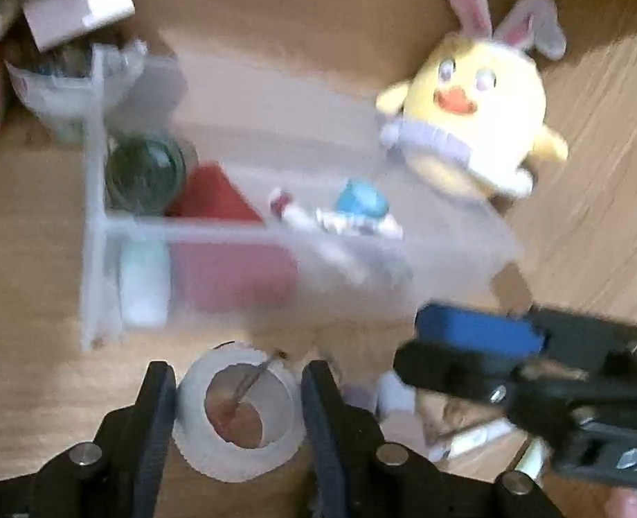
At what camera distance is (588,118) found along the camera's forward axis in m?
0.381

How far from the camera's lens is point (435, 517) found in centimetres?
6.5

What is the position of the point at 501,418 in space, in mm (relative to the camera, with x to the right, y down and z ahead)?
(126, 103, 252)

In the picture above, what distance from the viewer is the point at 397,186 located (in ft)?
1.199

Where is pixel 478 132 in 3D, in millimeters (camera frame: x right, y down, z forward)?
(156, -118, 375)

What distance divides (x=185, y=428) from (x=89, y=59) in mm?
246

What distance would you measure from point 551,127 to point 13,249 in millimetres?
516

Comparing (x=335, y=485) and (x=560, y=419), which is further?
(x=560, y=419)

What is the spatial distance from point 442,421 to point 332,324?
8.9cm

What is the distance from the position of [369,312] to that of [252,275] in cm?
9.6

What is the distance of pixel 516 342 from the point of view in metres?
0.171

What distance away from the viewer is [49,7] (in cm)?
19.8

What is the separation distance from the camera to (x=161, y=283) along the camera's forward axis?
15.7 centimetres

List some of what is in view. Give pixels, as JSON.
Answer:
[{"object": "white jar", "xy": [237, 420]}]

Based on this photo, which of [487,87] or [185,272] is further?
[487,87]

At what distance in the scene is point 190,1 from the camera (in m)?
0.308

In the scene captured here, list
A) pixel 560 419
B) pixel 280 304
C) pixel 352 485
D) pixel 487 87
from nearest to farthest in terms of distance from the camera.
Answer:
pixel 352 485 < pixel 560 419 < pixel 280 304 < pixel 487 87

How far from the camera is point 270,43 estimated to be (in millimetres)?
373
